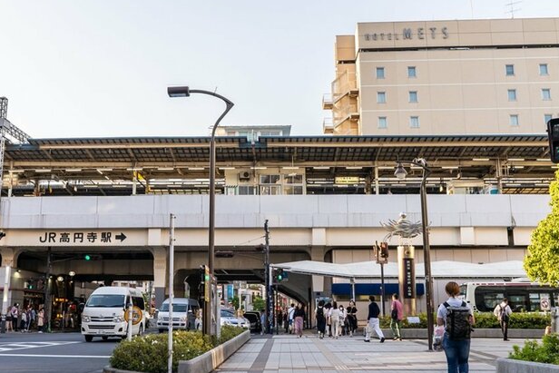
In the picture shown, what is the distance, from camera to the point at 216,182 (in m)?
50.0

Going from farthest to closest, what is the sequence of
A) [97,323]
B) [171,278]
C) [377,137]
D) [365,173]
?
[365,173] > [377,137] > [97,323] > [171,278]

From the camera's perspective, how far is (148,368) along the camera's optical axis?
11057mm

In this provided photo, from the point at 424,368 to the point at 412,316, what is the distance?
47.6ft

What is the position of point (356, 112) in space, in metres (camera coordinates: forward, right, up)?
(67.04, 8.41, 8.17)

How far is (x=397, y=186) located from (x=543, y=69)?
26.0m

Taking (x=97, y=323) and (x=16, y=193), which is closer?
(x=97, y=323)

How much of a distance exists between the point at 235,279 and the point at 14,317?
28.0 m

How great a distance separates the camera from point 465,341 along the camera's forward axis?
978cm

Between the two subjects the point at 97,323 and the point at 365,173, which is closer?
the point at 97,323

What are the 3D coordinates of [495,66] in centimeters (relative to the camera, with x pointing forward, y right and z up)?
(6296, 2214, 1226)

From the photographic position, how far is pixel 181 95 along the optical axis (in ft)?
55.3

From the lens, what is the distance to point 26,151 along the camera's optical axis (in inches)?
1679

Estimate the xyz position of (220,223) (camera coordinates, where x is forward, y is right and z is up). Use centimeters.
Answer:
(4118, -406, -254)

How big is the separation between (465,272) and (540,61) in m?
38.6

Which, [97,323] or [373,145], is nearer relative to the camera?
[97,323]

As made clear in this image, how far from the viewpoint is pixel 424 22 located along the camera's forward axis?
64236 mm

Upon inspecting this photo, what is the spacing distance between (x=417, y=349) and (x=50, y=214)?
29560 mm

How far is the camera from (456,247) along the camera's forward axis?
43.1 meters

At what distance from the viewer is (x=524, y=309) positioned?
112 ft

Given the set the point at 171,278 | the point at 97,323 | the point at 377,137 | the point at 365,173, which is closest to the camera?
the point at 171,278

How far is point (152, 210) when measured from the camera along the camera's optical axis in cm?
4163

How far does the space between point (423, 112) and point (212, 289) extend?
162ft
